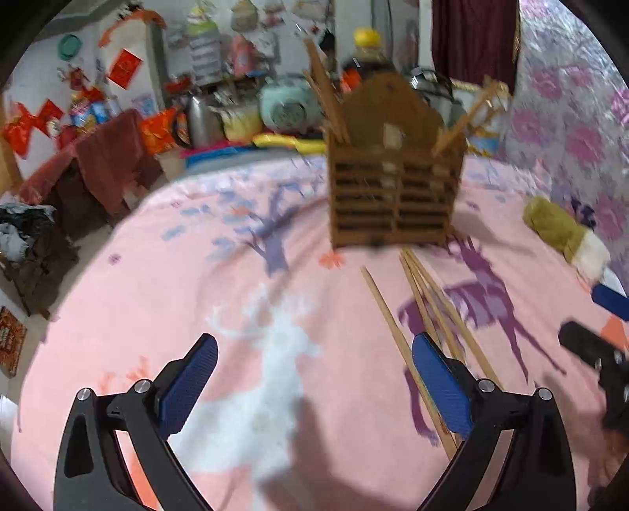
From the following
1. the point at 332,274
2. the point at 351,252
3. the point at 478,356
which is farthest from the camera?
the point at 351,252

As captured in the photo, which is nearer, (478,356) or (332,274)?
(478,356)

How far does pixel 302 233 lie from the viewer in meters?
0.296

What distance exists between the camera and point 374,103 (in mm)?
216

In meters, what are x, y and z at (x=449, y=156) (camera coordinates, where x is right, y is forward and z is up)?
(0.135, 0.198, 0.112)

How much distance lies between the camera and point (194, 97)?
668mm

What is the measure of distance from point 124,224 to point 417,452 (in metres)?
0.562

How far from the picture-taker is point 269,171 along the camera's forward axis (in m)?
0.457

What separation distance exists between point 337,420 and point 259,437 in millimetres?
53

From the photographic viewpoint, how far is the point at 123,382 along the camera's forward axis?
145 millimetres

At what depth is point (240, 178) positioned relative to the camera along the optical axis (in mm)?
442

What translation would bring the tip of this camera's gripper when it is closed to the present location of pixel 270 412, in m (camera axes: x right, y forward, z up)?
(-0.031, 0.011, -0.064)

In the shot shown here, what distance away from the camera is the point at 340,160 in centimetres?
20.6

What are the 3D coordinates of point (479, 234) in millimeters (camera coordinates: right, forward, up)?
(228, 281, 47)

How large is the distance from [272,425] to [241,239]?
0.220 m

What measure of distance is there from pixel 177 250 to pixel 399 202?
28.0 centimetres

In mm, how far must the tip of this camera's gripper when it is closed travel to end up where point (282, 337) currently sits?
67

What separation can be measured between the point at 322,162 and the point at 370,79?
282 mm

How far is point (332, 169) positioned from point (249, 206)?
0.628 ft

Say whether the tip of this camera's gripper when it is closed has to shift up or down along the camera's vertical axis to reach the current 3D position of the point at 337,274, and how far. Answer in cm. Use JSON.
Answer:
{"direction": "up", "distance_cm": 2.8}

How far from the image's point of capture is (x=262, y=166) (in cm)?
48.3

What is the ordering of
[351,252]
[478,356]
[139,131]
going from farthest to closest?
[139,131] > [351,252] > [478,356]

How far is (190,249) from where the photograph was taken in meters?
0.284

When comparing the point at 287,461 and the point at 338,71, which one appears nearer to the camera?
the point at 287,461

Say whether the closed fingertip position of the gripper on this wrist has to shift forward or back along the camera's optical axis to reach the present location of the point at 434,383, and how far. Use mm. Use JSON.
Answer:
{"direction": "back", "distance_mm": 47}

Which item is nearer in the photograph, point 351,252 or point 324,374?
point 324,374

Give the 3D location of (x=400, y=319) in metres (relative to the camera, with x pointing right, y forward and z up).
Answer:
(0.072, 0.195, -0.045)
